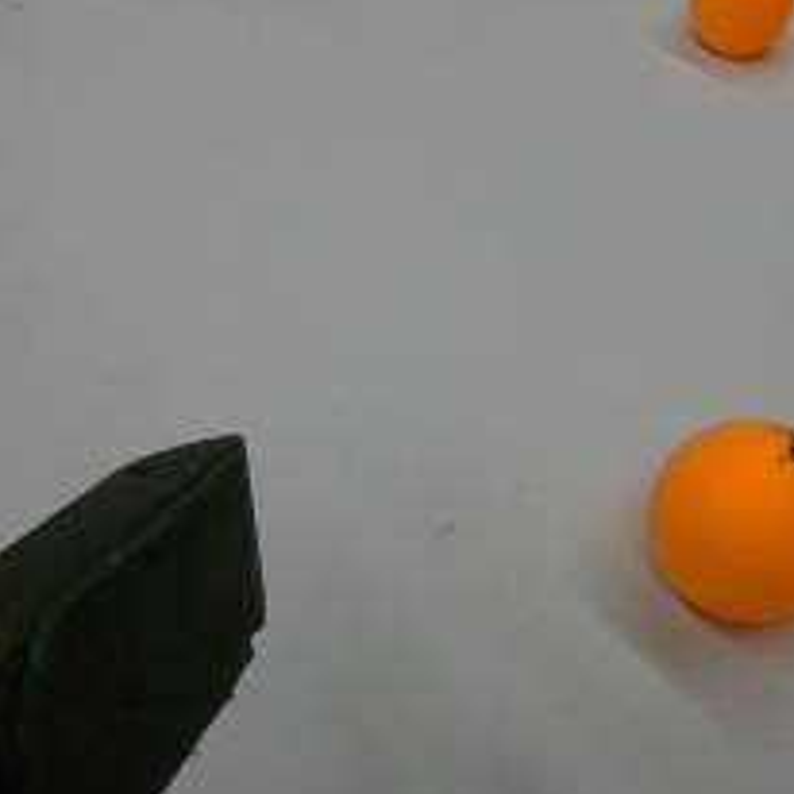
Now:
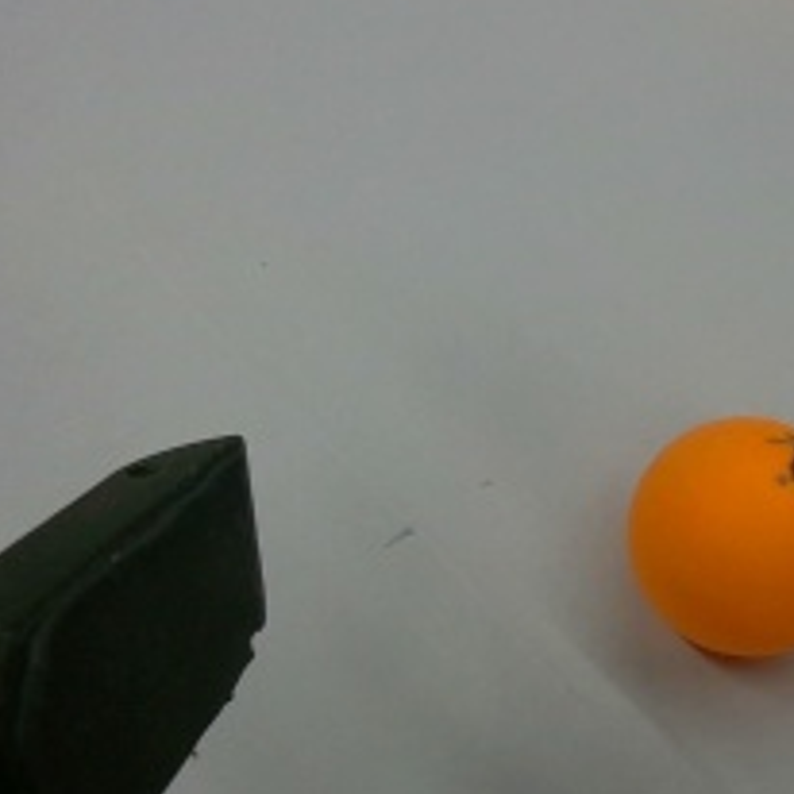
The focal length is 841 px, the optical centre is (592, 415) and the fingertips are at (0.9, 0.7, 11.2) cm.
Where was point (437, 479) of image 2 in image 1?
[471, 484]
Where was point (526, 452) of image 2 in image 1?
[548, 462]
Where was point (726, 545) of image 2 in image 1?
[735, 514]
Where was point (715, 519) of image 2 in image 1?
[725, 493]
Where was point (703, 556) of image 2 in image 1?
[715, 525]
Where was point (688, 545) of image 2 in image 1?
[698, 518]
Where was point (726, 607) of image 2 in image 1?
[735, 568]
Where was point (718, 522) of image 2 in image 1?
[728, 495]
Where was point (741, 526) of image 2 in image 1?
[748, 497]
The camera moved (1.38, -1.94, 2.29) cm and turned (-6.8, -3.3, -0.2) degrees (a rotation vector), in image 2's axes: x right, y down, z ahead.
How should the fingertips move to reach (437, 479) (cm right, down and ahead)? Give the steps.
Same point in image 1: (471, 484)
Lens distortion: small
Corrected for the turn = (471, 484) rotated by (6.8, 3.3, 0.2) degrees = (520, 384)
Parallax in y = 384 - 479 = -95 px
Pixels from centre = 384 - 415 = -31 px
Depth = (focal length · move down - pixels from centre · move ahead) / parallax = (841 · (-1.94) - (-31) · 2.29) / (-95) = (-1631.54 - (-70.99)) / (-95) = -1560.55 / (-95) = 16.4 cm
Right of the camera = (x - centre x) · depth / focal length = (437 - 592) · 16.4 / 841 = -3.0 cm
Down from the camera = (y - centre y) · depth / focal length = (479 - 415) · 16.4 / 841 = 1.2 cm
From the fingertips = (right, down, depth) - fingertips = (-3.0, 1.2, 16.4) - (0.9, 0.7, 11.2) = (-3.9, 0.5, 5.2) cm
Is that point where the fingertips would close? no
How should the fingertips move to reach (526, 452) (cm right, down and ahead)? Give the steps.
Same point in image 1: (548, 462)
Lens distortion: small
Corrected for the turn = (548, 462) rotated by (6.8, 3.3, 0.2) degrees = (597, 362)
Parallax in y = 362 - 452 = -90 px
Pixels from centre = 362 - 415 = -53 px
Depth = (focal length · move down - pixels from centre · move ahead) / parallax = (841 · (-1.94) - (-53) · 2.29) / (-90) = (-1631.54 - (-121.37)) / (-90) = -1510.17 / (-90) = 16.8 cm
Right of the camera = (x - centre x) · depth / focal length = (526 - 592) · 16.8 / 841 = -1.3 cm
Down from the camera = (y - centre y) · depth / focal length = (452 - 415) · 16.8 / 841 = 0.7 cm
From the fingertips = (right, down, depth) - fingertips = (-1.3, 0.7, 16.8) - (0.9, 0.7, 11.2) = (-2.2, 0.0, 5.6) cm
Is that point where the fingertips would close? no
